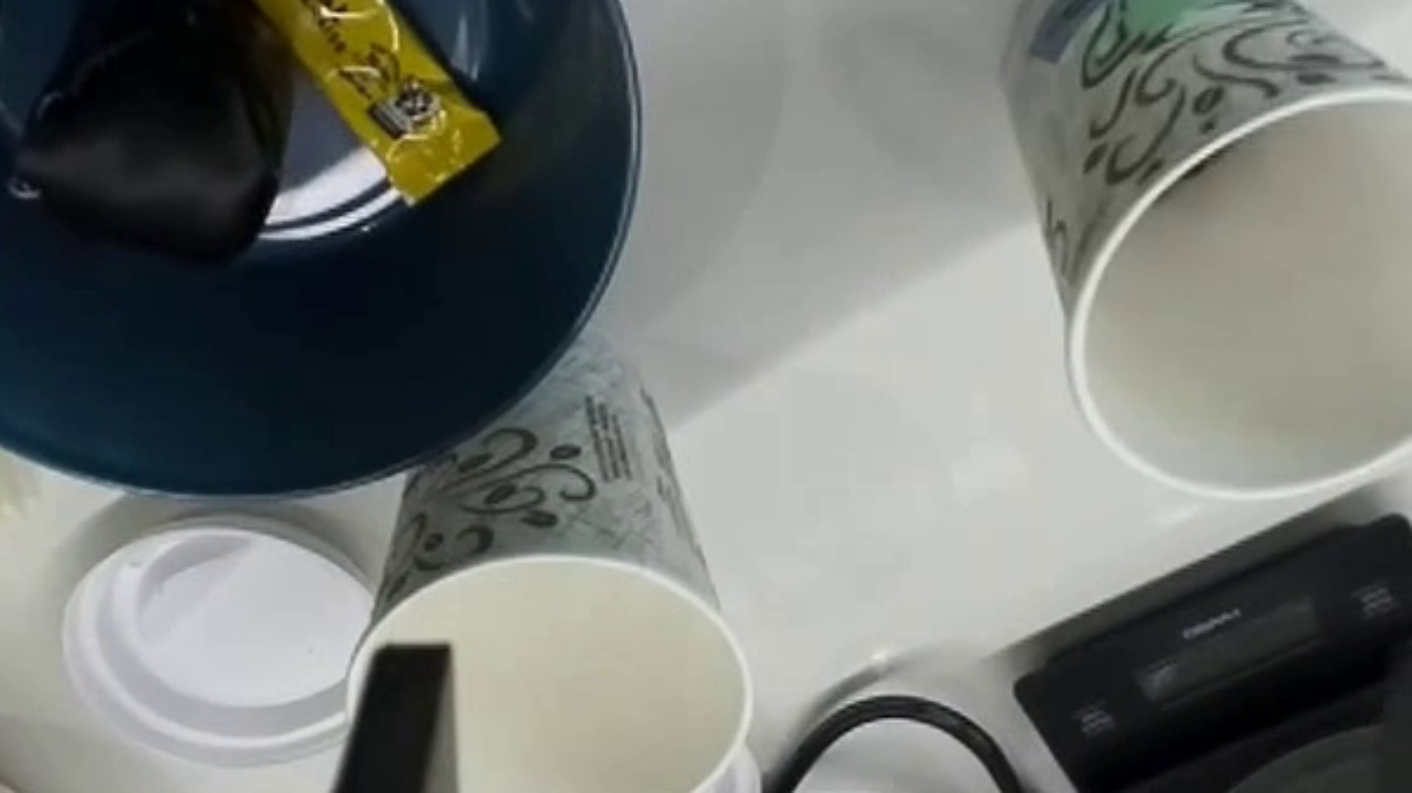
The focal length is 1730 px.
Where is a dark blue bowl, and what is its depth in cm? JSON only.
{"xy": [264, 377], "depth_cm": 39.7}
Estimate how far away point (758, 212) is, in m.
0.43
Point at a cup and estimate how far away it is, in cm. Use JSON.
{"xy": [1300, 241], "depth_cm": 36.1}
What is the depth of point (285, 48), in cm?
37.6
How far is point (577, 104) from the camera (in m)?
0.36
